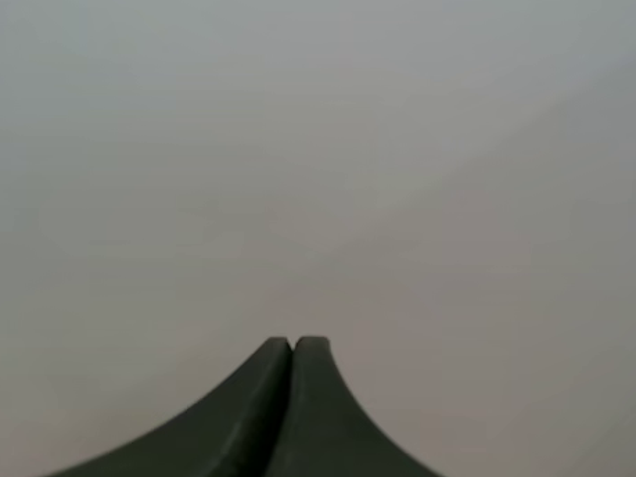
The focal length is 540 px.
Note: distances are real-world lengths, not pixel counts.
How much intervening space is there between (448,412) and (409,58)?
29.5 cm

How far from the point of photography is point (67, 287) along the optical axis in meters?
0.446

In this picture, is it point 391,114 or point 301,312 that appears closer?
point 391,114

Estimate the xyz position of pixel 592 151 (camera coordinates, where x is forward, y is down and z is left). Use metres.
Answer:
(0.357, -0.060, -0.191)

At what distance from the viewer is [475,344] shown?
42.7cm

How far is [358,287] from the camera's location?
41.8cm

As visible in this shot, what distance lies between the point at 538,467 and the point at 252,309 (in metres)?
0.292

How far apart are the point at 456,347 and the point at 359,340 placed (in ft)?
0.257

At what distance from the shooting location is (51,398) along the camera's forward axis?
49.7 centimetres

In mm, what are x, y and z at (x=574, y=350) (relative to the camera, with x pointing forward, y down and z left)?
(420, 90, -206)

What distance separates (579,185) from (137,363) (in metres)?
0.382

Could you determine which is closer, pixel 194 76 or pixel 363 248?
pixel 194 76

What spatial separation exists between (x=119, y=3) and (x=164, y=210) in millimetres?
144

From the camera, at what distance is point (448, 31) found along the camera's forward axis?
337 mm

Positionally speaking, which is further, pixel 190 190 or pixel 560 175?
pixel 190 190

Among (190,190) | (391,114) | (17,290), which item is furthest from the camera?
(17,290)

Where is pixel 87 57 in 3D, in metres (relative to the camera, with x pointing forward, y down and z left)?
(0.368, -0.123, 0.155)

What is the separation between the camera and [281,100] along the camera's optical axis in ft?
1.199

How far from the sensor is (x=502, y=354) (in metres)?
0.428

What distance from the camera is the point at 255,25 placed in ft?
1.141

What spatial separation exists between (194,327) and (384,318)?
0.507 ft

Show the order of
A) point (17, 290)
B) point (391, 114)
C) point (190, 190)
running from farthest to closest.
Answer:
1. point (17, 290)
2. point (190, 190)
3. point (391, 114)

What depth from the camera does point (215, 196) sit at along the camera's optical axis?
1.310 ft
